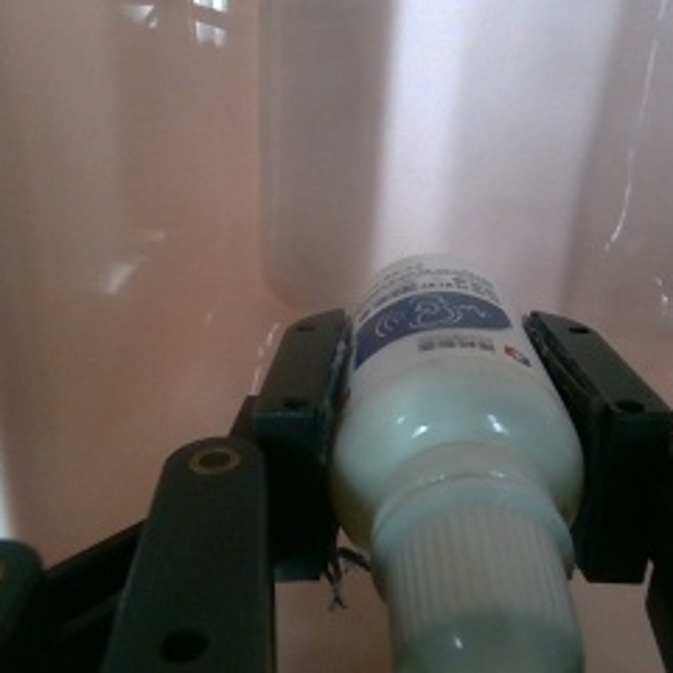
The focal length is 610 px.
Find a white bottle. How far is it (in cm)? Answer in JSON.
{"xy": [455, 469], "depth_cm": 6.6}
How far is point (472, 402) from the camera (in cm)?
7.2
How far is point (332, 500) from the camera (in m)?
0.078
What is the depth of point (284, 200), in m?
0.180
